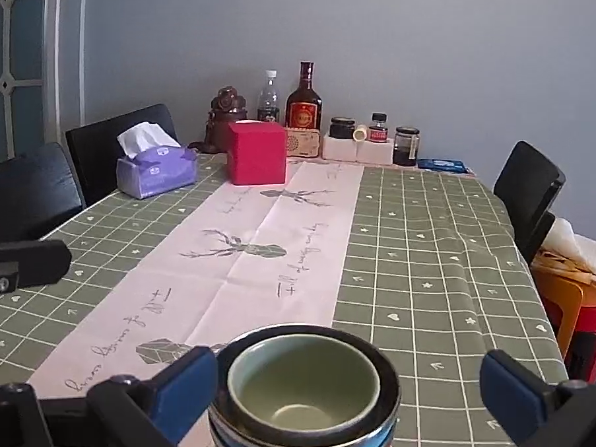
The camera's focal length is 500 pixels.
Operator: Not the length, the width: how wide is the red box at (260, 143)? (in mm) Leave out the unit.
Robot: 128
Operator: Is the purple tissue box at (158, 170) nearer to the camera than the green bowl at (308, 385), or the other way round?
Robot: green bowl
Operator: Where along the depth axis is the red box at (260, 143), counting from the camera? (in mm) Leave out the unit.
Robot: 1056
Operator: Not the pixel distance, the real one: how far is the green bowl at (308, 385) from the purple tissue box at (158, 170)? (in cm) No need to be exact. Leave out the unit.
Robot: 75
